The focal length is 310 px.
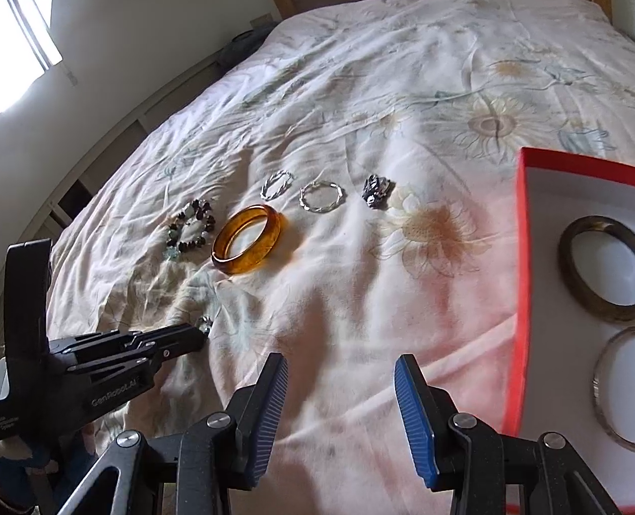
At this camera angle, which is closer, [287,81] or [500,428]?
[500,428]

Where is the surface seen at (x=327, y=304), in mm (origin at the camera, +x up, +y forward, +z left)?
(-31, 204, -6)

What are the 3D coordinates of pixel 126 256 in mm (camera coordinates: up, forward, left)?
(5, 353, 252)

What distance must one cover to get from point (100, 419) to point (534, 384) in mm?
340

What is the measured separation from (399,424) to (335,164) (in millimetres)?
247

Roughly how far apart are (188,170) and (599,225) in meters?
0.491

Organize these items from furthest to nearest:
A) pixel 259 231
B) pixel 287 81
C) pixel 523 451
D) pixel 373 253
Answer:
1. pixel 287 81
2. pixel 259 231
3. pixel 373 253
4. pixel 523 451

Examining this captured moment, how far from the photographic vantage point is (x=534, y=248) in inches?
6.19

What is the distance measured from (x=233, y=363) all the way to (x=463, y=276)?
165 mm

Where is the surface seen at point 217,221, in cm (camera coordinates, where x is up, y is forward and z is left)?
(4.0, 32.5, 10.9)

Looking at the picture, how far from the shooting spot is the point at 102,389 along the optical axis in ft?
0.416

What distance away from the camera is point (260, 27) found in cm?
158.8

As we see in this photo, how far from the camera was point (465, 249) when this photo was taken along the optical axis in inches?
7.51

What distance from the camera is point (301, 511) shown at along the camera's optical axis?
12.8 centimetres

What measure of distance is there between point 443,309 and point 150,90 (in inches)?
71.57

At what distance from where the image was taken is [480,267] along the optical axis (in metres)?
0.180

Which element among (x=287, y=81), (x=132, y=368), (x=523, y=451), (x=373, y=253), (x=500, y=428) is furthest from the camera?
(x=287, y=81)

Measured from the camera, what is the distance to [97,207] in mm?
596

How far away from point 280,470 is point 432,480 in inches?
4.78

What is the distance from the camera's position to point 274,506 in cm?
13.2

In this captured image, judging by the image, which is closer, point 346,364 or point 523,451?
point 523,451

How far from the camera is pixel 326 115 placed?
1.237ft

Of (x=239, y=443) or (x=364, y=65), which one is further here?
(x=364, y=65)
